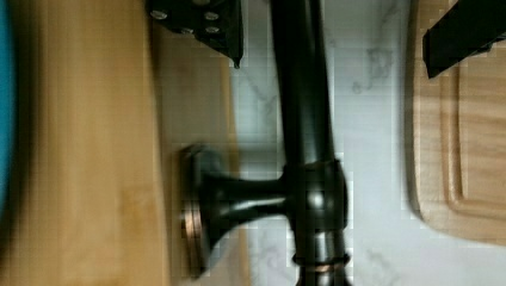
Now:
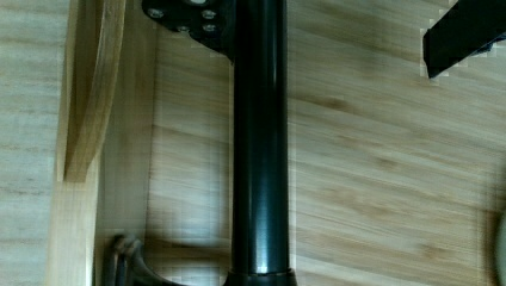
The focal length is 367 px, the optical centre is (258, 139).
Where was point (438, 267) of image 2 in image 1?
out of view
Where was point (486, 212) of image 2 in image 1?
out of view
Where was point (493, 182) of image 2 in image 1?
out of view
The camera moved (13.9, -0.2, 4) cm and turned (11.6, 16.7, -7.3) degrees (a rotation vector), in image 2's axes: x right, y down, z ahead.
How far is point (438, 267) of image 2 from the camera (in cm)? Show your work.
Match in image 1: out of view, so can't triangulate
Depth: about 21.7 cm
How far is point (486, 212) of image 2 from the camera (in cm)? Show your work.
Match in image 1: out of view, so can't triangulate
Depth: about 22.6 cm
